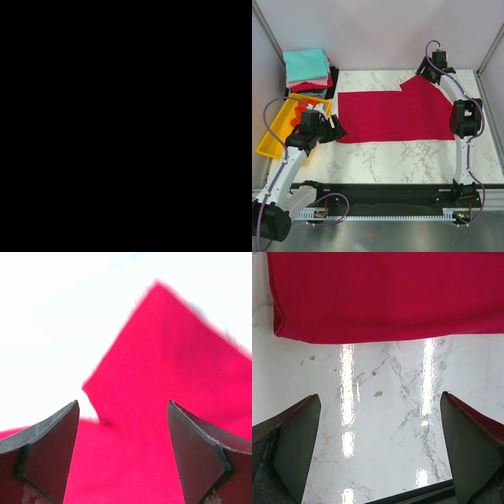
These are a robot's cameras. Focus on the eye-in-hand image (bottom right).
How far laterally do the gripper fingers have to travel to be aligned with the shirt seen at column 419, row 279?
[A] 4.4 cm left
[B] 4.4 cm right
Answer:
[B] 4.4 cm right
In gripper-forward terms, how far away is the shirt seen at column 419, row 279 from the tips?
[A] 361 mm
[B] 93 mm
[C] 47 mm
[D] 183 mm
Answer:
[D] 183 mm
